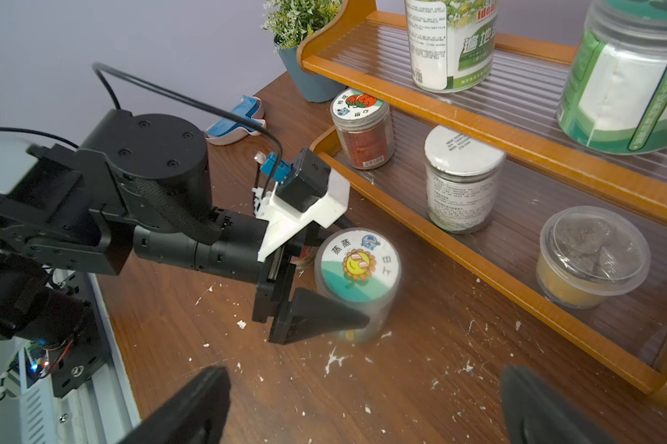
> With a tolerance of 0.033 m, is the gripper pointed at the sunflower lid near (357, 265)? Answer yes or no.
No
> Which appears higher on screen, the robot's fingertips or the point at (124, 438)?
The robot's fingertips
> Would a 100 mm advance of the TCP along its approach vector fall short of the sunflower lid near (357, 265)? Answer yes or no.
Yes
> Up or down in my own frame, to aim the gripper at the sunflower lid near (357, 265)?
Down
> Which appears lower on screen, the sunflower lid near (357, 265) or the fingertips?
The fingertips
